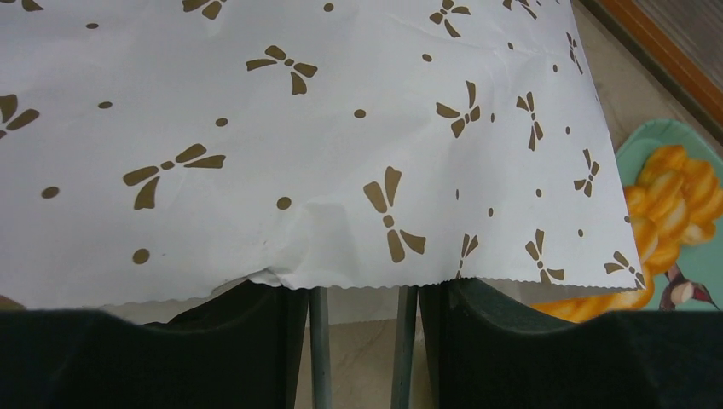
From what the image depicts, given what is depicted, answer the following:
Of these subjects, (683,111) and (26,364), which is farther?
(683,111)

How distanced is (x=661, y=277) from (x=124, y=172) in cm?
34.6

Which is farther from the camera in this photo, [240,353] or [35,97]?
[35,97]

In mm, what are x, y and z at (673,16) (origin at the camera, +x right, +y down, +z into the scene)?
(283, -179, 337)

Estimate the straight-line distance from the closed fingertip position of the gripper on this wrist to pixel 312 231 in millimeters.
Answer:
57

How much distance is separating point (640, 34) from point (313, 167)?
0.345 meters

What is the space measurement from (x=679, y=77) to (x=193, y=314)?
401 millimetres

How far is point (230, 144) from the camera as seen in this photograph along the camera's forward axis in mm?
100

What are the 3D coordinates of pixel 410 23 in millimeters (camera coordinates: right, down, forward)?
(14, -62, 121)

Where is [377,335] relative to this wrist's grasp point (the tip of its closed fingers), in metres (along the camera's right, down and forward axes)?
(0.007, 0.063, 0.080)

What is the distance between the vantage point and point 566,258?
127 millimetres

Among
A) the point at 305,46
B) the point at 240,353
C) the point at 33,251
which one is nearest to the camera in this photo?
the point at 240,353

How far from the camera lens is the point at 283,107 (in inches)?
4.16

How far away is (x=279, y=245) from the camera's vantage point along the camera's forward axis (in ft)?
0.307

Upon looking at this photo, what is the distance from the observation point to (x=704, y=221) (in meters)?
0.275

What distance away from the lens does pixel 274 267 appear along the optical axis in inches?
3.65

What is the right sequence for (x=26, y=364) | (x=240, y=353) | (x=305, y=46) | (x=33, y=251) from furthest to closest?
(x=305, y=46) → (x=33, y=251) → (x=240, y=353) → (x=26, y=364)

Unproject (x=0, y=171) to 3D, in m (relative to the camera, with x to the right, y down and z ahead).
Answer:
(-0.094, -0.010, 0.092)

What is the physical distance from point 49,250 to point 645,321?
0.393 ft

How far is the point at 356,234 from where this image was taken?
0.317 ft

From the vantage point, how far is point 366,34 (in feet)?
0.379

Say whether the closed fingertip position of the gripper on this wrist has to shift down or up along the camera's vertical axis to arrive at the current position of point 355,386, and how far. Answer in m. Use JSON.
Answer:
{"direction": "down", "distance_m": 0.091}

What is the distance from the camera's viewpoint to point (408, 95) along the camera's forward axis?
11.1 centimetres

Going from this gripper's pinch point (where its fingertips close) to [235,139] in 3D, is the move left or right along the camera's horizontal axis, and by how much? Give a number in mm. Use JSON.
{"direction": "left", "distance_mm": 35}

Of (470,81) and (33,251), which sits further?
(470,81)

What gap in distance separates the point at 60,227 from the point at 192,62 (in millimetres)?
57
